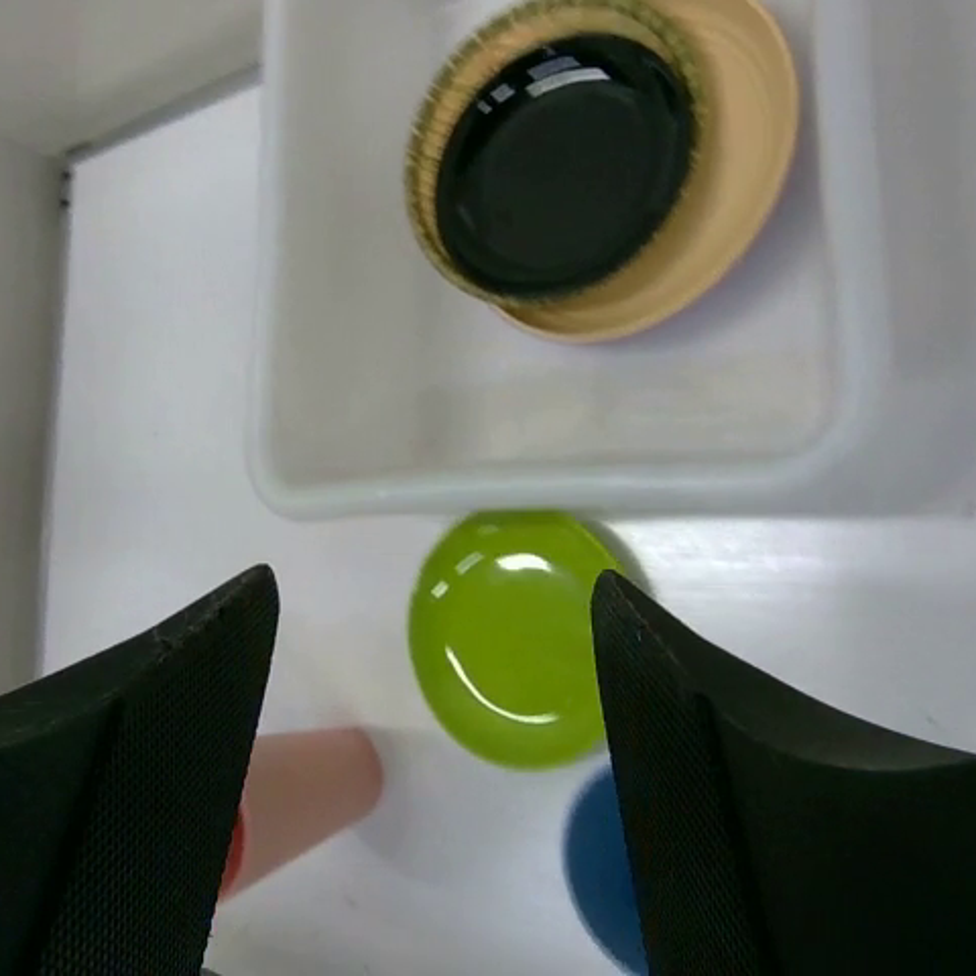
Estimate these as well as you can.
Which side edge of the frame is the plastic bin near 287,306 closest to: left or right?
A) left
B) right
A) left
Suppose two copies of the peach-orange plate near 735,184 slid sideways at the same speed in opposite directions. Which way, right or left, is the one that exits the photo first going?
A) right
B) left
A) right
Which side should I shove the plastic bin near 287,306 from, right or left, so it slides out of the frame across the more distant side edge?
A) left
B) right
A) left
